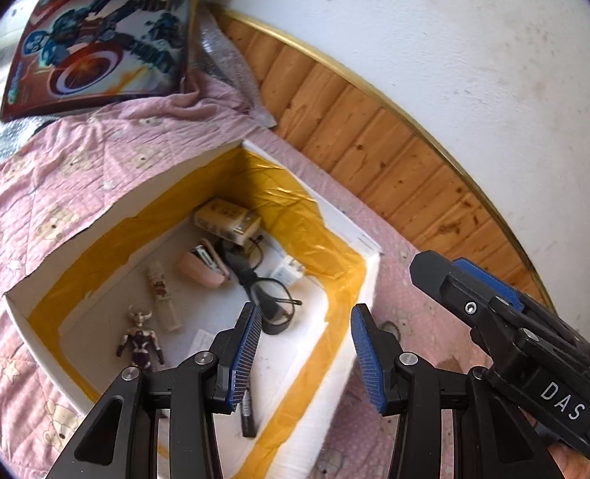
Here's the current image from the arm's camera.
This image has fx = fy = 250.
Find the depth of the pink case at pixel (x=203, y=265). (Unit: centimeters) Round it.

roughly 27 cm

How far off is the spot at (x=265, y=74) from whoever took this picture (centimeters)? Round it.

roughly 53 cm

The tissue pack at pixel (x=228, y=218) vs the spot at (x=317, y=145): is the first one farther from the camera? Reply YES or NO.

NO

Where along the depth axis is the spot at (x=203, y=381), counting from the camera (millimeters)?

roughly 67 mm

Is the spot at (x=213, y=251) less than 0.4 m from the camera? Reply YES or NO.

YES

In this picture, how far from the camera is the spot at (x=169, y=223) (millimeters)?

roughly 276 mm

